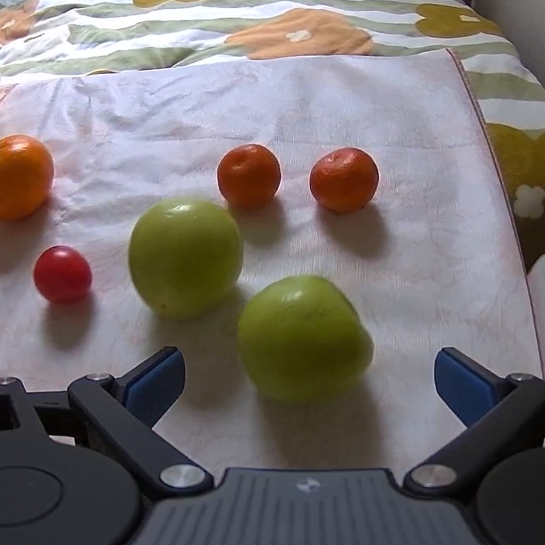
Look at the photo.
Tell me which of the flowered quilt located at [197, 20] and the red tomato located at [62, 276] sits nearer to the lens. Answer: The red tomato.
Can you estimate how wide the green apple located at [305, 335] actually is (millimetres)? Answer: 50 millimetres.
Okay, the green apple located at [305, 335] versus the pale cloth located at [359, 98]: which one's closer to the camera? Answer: The green apple.
